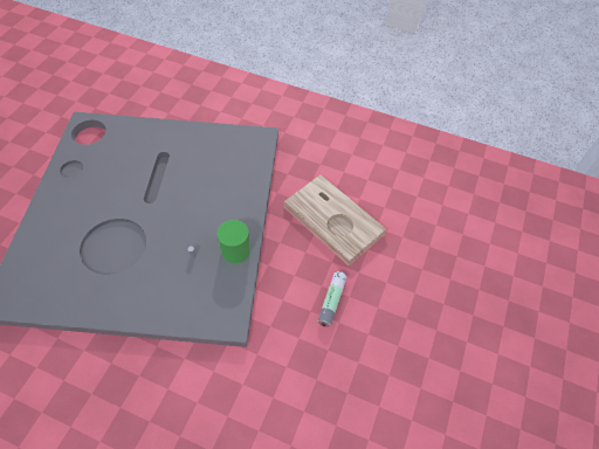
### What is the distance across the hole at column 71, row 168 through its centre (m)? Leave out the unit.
0.020

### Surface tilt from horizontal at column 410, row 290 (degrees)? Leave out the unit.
0

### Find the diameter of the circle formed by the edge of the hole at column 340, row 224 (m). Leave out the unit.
0.022

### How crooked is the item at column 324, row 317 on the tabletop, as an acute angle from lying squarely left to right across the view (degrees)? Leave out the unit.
71

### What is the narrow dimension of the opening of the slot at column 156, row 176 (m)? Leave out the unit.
0.011

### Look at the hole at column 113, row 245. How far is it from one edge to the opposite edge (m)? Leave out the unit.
0.052

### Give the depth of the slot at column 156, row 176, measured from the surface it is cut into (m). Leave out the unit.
0.007

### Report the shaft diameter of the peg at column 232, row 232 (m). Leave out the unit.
0.024

